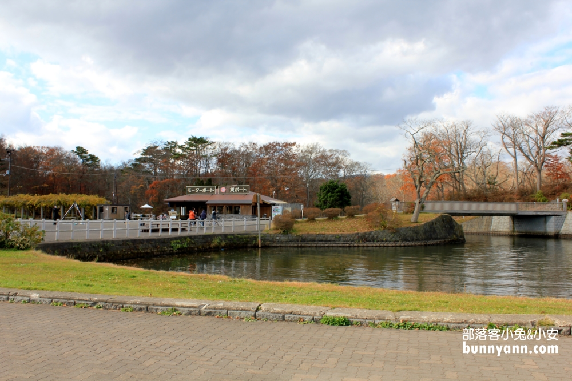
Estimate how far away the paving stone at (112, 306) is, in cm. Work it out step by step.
Edge pixels: (102, 305), (123, 307)
True span ~ 36.7 cm
Apparent span = sqrt((123 - 102)**2 + (307 - 305)**2) = 21 px
Focal length ~ 390 px
Distance = focal length * true span / apparent span = 390 * 36.7 / 21 = 681.6 cm
